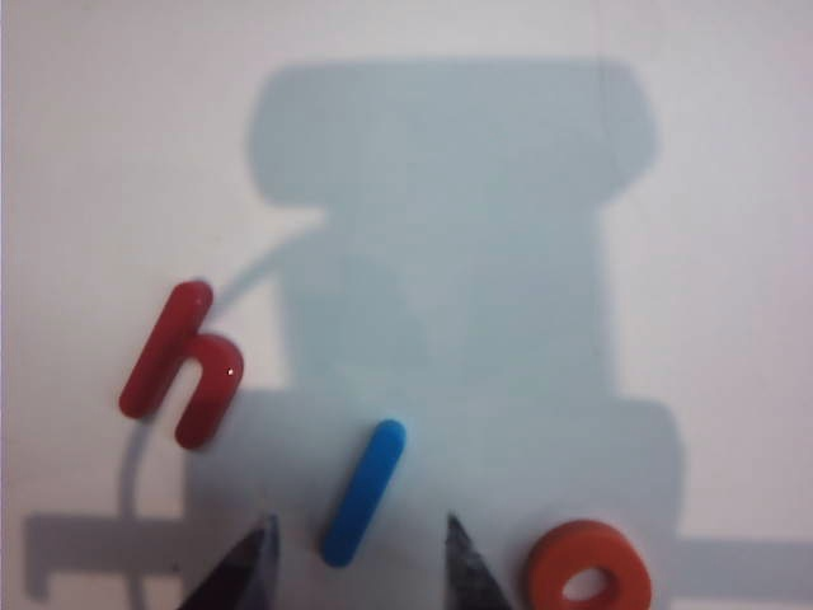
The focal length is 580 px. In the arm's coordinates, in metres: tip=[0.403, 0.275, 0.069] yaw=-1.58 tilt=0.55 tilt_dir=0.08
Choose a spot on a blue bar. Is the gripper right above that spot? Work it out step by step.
Blue bar: pixel (363, 489)
Spot straight below the gripper: (379, 479)
Error right in the picture ~ -0.003 m
Error up in the picture ~ -0.003 m
Picture right, in the arm's axes = (cos(yaw), sin(yaw)) = (cos(-1.58), sin(-1.58)) = (-0.009, -1.000)
Picture up, in the arm's axes = (-sin(yaw), cos(yaw)) = (1.000, -0.009)
Move = error right * picture right + error up * picture up = -0.003 * (-0.009, -1.000) + (-0.003) * (1.000, -0.009) = (-0.003, 0.003) m
New position = tip + move = (0.403, 0.275) + (-0.003, 0.003) = (0.400, 0.278) m
Length of the move = sqrt((-0.003)**2 + 0.003**2) = 0.004 m
Lined up (within 0.02 m)? 0.004 < 0.02, so yes
